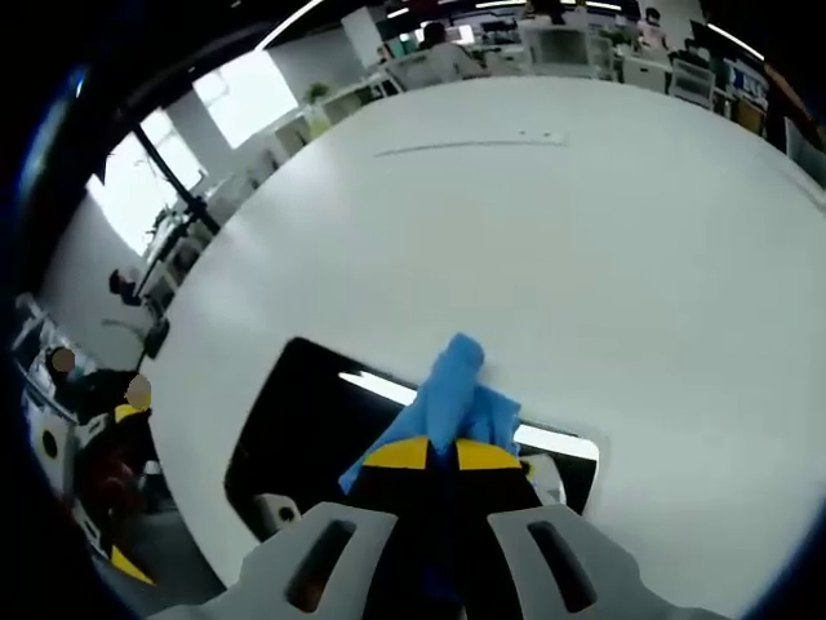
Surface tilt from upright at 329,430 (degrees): 89
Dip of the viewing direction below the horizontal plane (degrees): 50
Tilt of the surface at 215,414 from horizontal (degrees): 0
